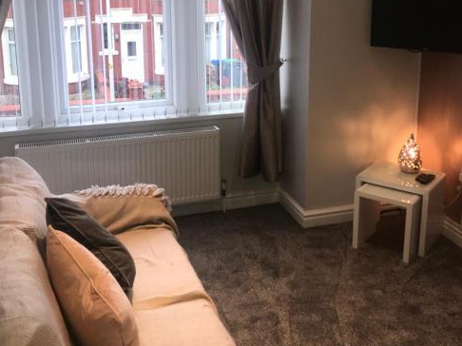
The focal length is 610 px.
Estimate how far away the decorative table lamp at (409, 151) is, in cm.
364.5
